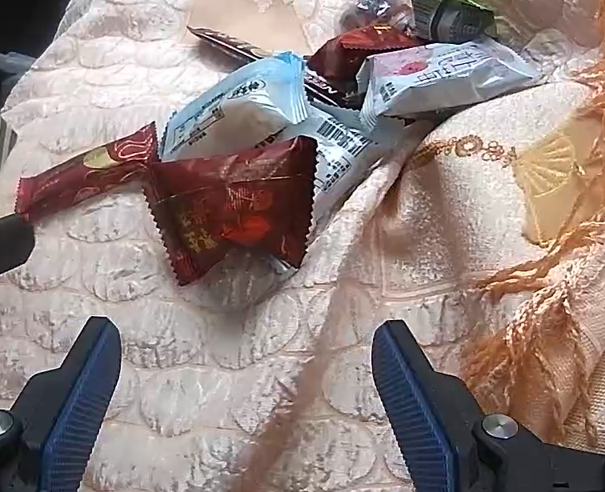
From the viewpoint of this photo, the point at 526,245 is 14 centimeters away.
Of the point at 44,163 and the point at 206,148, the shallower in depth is the point at 206,148.
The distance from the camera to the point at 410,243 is 20 centimeters.
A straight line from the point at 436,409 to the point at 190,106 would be 18 centimeters long.
